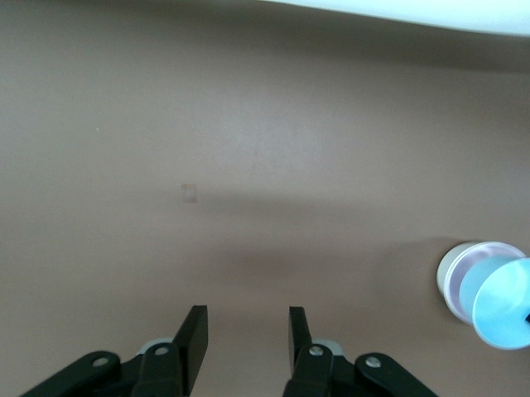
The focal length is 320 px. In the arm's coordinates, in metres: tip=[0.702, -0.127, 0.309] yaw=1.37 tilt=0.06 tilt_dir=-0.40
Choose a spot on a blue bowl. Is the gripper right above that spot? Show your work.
Blue bowl: at (500, 303)
Going straight down, the gripper lands at: (263, 213)
Error right in the image ≈ 0.290 m
Error up in the image ≈ -0.099 m
Image right, in the arm's axes = (cos(yaw), sin(yaw)) = (cos(1.37), sin(1.37)) = (0.199, 0.980)
Image up, in the arm's axes = (-sin(yaw), cos(yaw)) = (-0.980, 0.199)
Move = error right * image right + error up * image up = 0.290 * (0.199, 0.980) + (-0.099) * (-0.980, 0.199) = (0.155, 0.264) m
New position = tip + move = (0.702, -0.127) + (0.155, 0.264) = (0.857, 0.137) m
Distance to move = sqrt(0.155^2 + 0.264^2) = 0.306 m
Lined up (within 0.02 m)? 0.306 >= 0.02, so no
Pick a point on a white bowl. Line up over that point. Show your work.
White bowl: at (447, 274)
Going straight down, the gripper lands at: (263, 213)
Error right in the image ≈ 0.258 m
Error up in the image ≈ -0.084 m
Image right, in the arm's axes = (cos(yaw), sin(yaw)) = (cos(1.37), sin(1.37)) = (0.199, 0.980)
Image up, in the arm's axes = (-sin(yaw), cos(yaw)) = (-0.980, 0.199)
Move = error right * image right + error up * image up = 0.258 * (0.199, 0.980) + (-0.084) * (-0.980, 0.199) = (0.134, 0.236) m
New position = tip + move = (0.702, -0.127) + (0.134, 0.236) = (0.836, 0.109) m
Distance to move = sqrt(0.134^2 + 0.236^2) = 0.271 m
Lined up to begin with (within 0.02 m)? 0.271 >= 0.02, so no
